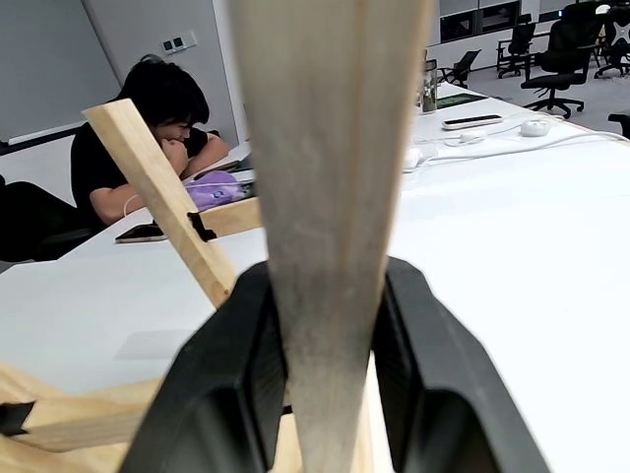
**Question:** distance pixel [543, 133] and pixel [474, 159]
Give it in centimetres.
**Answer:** 19.1 centimetres

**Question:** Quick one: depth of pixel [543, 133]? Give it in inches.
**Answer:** 26.4 inches

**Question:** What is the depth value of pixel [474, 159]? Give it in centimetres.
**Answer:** 63.4 centimetres

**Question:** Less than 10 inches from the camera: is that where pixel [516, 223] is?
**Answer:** No

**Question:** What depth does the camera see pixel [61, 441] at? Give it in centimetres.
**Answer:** 14.7 centimetres

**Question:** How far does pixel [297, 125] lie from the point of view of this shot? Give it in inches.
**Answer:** 1.9 inches

